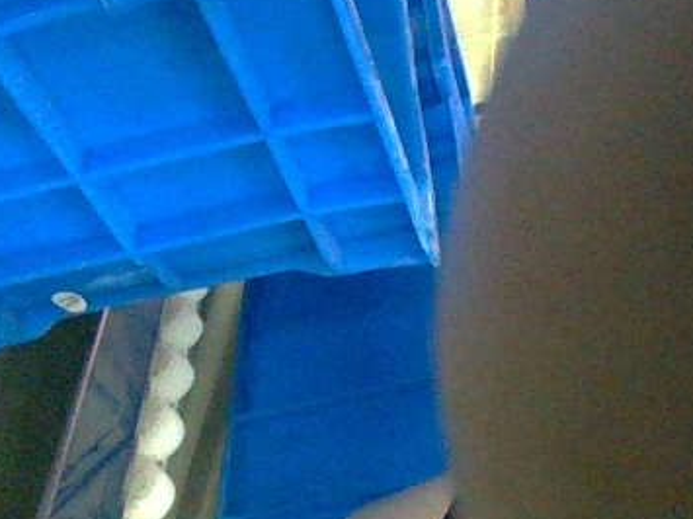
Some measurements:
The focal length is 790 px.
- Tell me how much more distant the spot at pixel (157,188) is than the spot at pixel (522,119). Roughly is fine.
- 0.14 m, approximately.
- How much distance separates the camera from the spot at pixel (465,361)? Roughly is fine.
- Looks like 0.07 m.
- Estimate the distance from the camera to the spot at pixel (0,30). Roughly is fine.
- That's 0.17 m.
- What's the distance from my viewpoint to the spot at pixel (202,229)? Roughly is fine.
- The depth is 0.21 m.
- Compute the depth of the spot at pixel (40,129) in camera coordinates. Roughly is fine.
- 0.19 m, roughly.
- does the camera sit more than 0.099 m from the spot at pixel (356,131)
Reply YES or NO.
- YES.
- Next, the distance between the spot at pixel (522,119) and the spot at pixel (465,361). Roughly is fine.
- Somewhere around 0.02 m.
